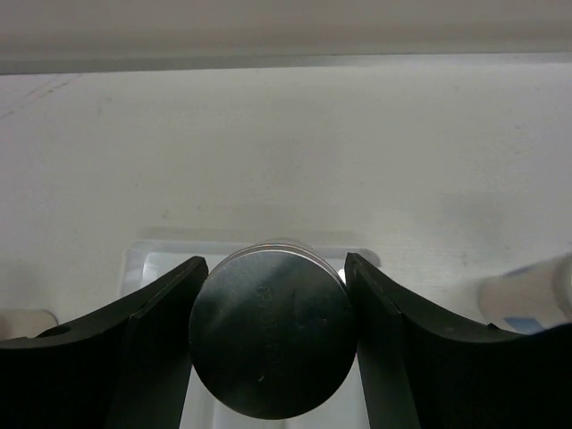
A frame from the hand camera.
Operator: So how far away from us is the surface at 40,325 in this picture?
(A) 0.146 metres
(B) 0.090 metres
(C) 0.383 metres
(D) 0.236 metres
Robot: C
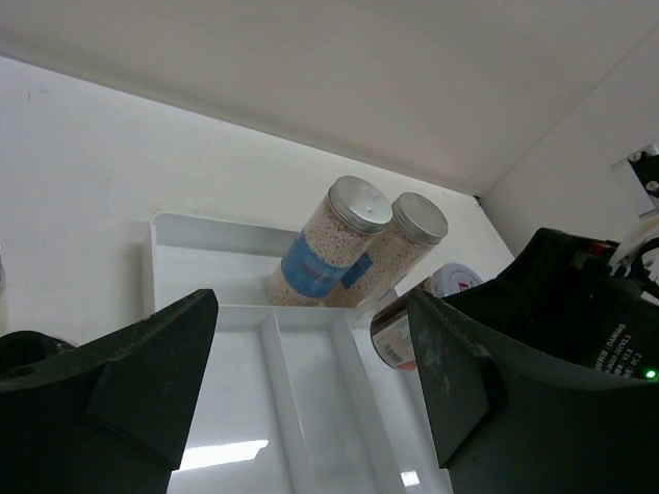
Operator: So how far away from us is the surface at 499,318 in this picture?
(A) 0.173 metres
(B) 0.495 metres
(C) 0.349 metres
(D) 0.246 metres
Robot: D
